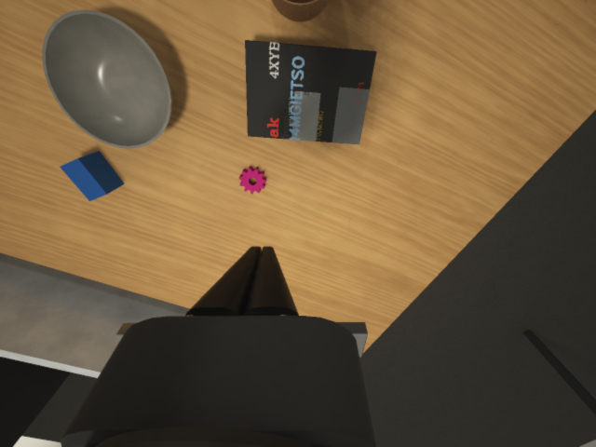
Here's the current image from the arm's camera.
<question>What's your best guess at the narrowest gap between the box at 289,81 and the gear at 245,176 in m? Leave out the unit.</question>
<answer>0.047</answer>
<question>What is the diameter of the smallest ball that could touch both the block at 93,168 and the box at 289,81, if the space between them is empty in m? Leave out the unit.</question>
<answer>0.208</answer>
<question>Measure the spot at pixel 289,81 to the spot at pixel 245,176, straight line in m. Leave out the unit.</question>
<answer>0.134</answer>
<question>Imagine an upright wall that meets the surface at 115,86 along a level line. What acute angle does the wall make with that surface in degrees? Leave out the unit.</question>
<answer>90</answer>
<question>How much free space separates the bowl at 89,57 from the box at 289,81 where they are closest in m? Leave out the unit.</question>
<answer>0.081</answer>
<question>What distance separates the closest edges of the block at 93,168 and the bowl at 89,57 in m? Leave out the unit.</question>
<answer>0.040</answer>
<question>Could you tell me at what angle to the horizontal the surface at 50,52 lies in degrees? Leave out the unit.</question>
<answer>74</answer>
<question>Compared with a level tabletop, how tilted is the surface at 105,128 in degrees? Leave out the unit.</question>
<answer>60</answer>
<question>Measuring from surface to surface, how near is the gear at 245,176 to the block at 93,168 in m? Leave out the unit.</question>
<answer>0.171</answer>
